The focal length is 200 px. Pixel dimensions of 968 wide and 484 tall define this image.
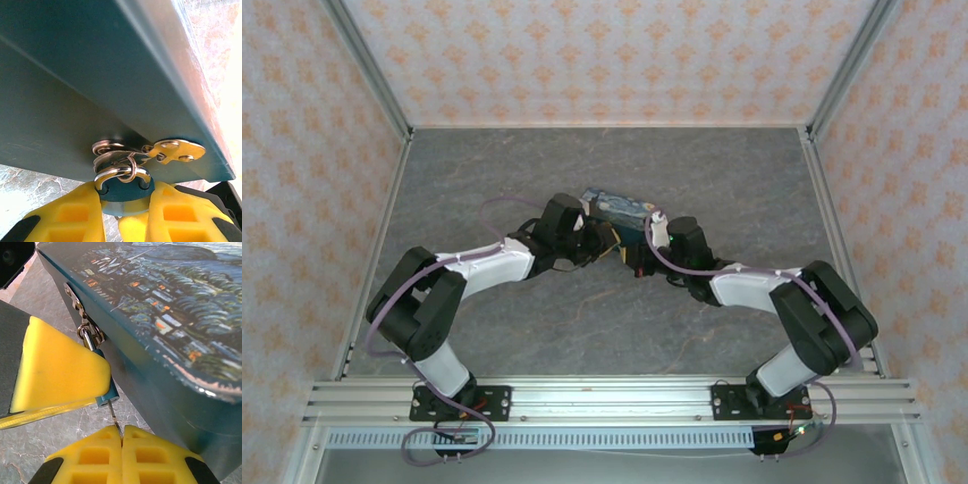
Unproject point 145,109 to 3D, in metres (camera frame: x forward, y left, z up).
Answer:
(0.052, -0.007, 0.003)

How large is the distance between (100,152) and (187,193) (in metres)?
0.08

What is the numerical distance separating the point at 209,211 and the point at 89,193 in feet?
0.15

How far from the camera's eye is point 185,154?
73mm

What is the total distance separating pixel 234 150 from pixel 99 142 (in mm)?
634

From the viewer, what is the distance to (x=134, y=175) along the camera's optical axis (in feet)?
0.25

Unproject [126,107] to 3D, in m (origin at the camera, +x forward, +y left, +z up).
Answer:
(0.052, -0.002, 0.003)

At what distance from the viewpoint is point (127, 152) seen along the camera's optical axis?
0.250 feet

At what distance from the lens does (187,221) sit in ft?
0.20

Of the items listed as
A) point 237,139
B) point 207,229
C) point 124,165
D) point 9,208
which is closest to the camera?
point 207,229

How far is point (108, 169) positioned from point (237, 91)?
0.65 meters

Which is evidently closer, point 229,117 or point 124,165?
point 124,165

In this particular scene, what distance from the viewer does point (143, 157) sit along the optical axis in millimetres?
84

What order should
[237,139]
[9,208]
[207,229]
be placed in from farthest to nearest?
1. [237,139]
2. [9,208]
3. [207,229]

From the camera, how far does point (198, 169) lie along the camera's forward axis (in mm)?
95

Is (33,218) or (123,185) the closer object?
(33,218)

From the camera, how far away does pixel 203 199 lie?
0.431 feet

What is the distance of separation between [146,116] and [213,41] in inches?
17.47

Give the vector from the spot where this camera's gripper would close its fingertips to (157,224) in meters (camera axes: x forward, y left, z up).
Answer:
(-0.034, -0.009, 0.004)

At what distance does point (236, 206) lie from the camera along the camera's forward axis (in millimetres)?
145

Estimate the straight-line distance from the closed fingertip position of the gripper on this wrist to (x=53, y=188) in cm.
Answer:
9.6

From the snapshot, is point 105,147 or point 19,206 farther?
point 19,206

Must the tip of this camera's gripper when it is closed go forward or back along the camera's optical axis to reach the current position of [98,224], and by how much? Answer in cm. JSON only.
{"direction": "back", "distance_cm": 3.4}

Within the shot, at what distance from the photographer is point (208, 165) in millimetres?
90

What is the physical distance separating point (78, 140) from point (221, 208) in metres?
0.11

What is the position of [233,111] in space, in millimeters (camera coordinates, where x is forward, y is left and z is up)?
(605, -346, 30)

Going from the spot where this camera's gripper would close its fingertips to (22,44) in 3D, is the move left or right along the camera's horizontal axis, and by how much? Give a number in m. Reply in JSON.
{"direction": "left", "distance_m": 0.020}
